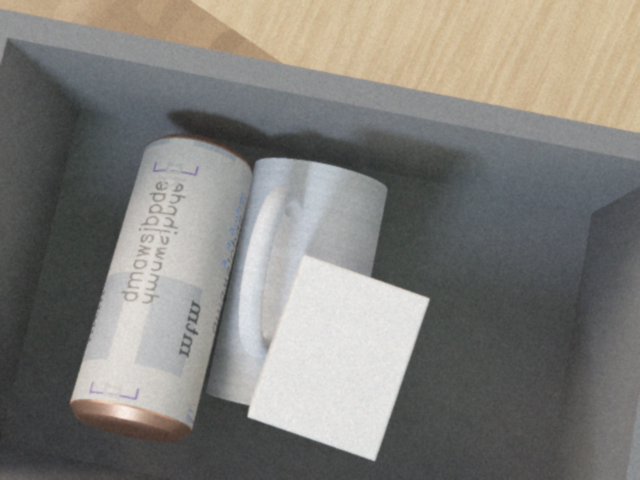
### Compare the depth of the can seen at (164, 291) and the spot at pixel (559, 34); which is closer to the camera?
can seen at (164, 291)

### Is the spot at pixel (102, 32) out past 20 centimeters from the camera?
yep

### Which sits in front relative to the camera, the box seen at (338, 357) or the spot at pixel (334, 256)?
box seen at (338, 357)

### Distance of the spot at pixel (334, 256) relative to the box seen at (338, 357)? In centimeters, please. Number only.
8

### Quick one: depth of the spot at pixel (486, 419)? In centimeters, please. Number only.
48

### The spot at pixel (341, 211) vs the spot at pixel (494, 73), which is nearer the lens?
spot at pixel (341, 211)

